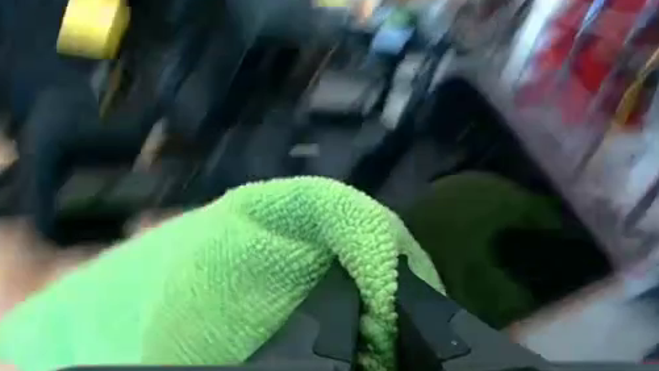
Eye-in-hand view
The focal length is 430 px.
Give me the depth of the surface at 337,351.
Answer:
Roughly 5.9 cm.
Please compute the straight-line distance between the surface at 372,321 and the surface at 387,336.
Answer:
roughly 0.4 cm
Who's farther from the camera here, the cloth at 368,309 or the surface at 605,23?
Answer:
The surface at 605,23 is further.
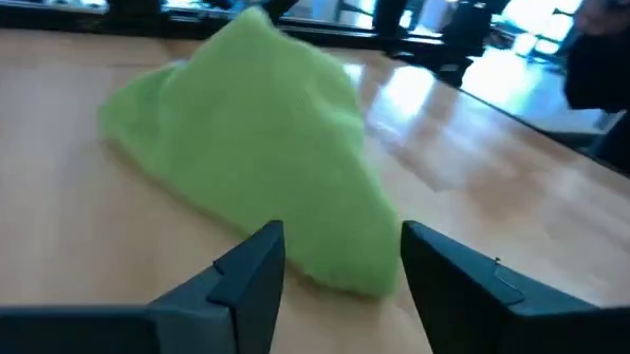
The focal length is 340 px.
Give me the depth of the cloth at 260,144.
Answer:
Roughly 15.9 cm.
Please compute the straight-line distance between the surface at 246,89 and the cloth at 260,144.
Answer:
roughly 2.8 cm
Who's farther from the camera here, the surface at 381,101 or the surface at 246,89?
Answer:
The surface at 381,101 is further.
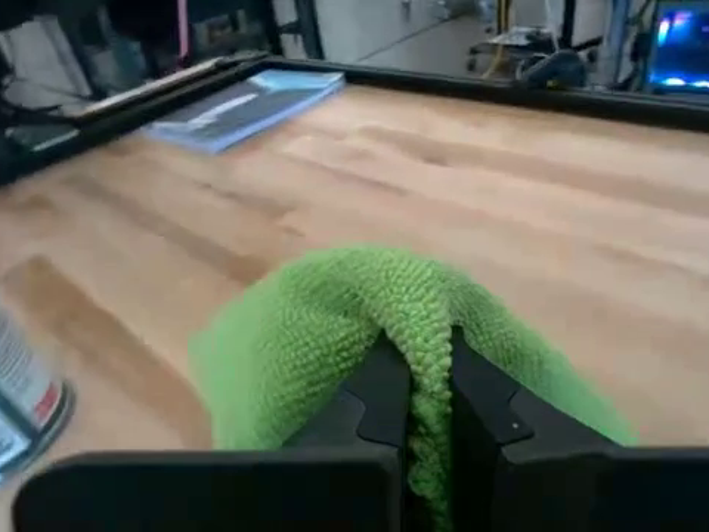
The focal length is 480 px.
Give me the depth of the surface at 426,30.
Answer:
Roughly 421.8 cm.
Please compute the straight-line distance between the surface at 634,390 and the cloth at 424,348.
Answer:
roughly 18.1 cm
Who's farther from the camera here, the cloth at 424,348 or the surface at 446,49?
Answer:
The surface at 446,49 is further.
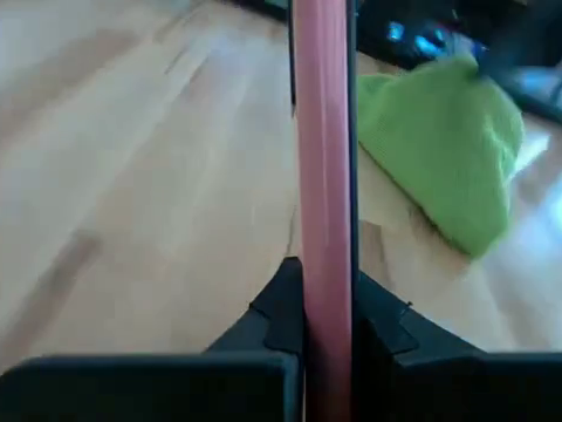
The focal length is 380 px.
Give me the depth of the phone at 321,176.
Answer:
Roughly 6.7 cm.
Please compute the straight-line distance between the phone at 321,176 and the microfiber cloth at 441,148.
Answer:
roughly 21.4 cm
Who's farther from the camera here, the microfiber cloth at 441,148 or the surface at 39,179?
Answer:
The microfiber cloth at 441,148 is further.
